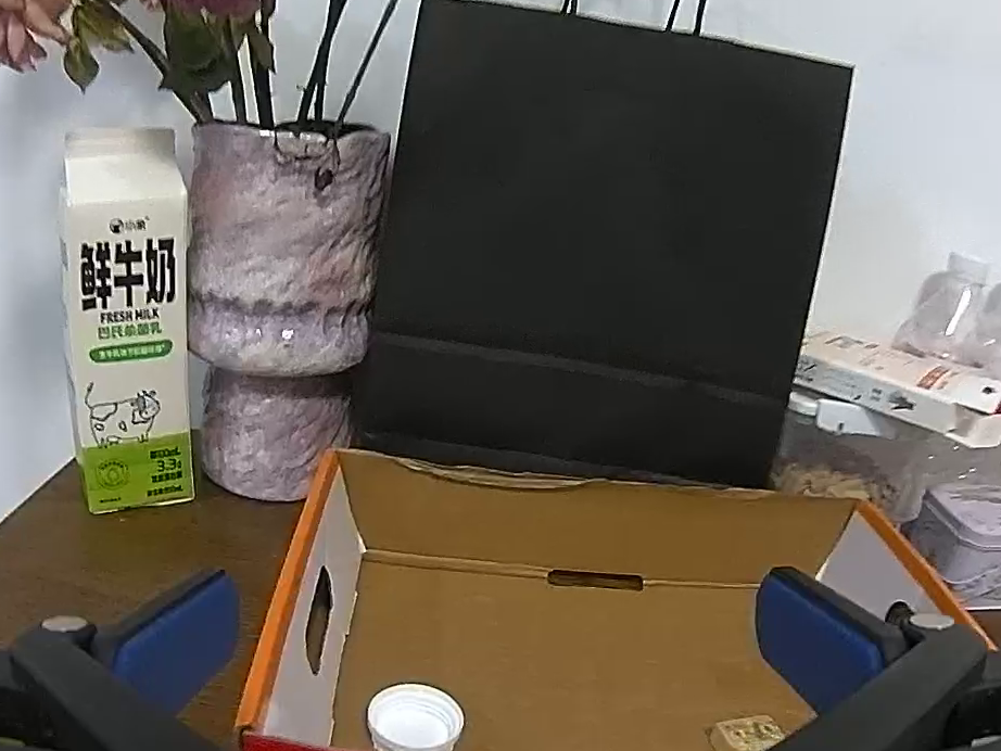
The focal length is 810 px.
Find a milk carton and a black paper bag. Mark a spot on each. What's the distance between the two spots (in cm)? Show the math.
Milk carton: pixel (125, 202), depth ≈ 42.1 cm
Black paper bag: pixel (608, 202), depth ≈ 45.2 cm
Difference across the image ≈ 27.5 cm
Depth difference = 45.2 - 42.1 = 3.1 cm
Distance = sqrt(difference across the image^2 + depth difference^2) = sqrt(27.5^2 + 3.1^2) = 27.7 cm
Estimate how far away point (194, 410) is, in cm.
53.3
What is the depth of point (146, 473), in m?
0.48
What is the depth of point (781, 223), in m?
0.44
